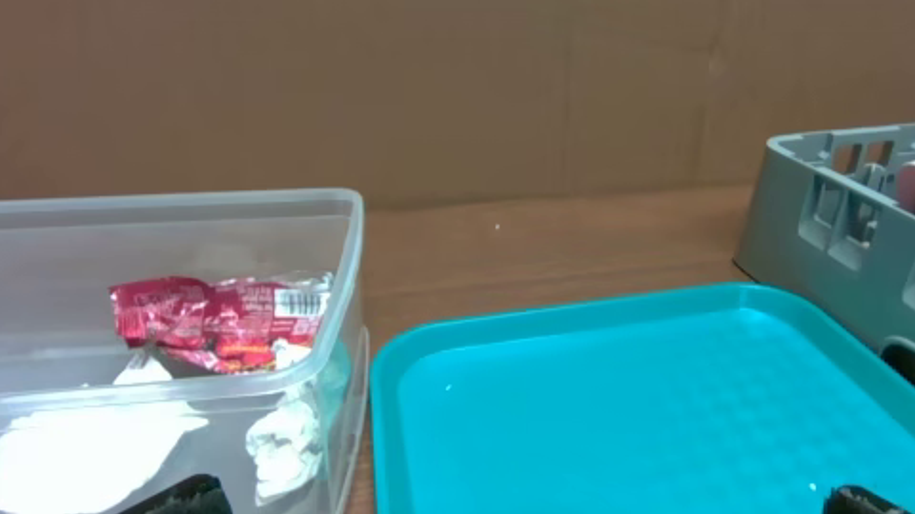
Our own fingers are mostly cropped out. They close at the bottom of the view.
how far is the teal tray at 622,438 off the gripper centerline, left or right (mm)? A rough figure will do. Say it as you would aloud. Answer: Fifty-two millimetres right
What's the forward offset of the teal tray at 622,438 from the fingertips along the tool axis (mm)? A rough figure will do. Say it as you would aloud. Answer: One hundred ninety-seven millimetres
